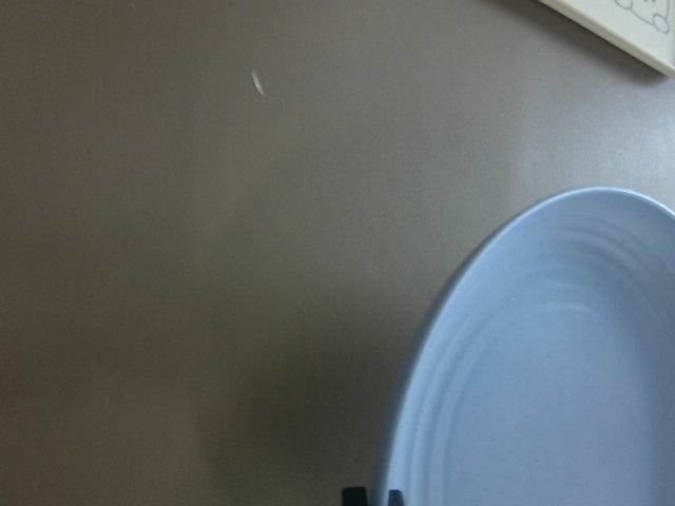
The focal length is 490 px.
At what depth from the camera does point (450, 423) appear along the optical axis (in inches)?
7.36

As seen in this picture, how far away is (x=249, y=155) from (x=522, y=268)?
0.399ft

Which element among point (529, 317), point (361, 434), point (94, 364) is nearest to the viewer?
point (94, 364)

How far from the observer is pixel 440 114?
25.4 centimetres

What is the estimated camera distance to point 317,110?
0.737 ft

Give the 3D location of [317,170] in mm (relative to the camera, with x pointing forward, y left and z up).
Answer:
(223, 9, 39)

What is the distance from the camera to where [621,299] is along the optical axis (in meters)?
0.218

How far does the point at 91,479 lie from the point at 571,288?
202 millimetres

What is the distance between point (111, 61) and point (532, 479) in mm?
238

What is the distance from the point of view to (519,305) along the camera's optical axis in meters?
0.198

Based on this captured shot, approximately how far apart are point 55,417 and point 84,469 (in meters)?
0.022

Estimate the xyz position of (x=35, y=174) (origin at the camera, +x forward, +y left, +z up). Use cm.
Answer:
(17.6, 10.9, 2.9)

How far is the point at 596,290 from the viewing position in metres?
0.212

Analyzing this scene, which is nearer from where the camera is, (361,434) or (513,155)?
(361,434)

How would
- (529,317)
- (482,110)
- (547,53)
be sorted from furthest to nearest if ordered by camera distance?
1. (547,53)
2. (482,110)
3. (529,317)

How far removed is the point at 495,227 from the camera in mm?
266

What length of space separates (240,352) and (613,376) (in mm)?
166

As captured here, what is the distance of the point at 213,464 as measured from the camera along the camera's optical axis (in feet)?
0.644

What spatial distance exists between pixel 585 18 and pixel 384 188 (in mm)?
178

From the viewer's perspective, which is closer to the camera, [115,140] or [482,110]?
[115,140]

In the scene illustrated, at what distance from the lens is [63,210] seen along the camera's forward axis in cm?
17.9

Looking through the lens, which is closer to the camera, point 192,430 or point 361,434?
point 192,430

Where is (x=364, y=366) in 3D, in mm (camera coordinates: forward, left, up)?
(227, -12, -52)
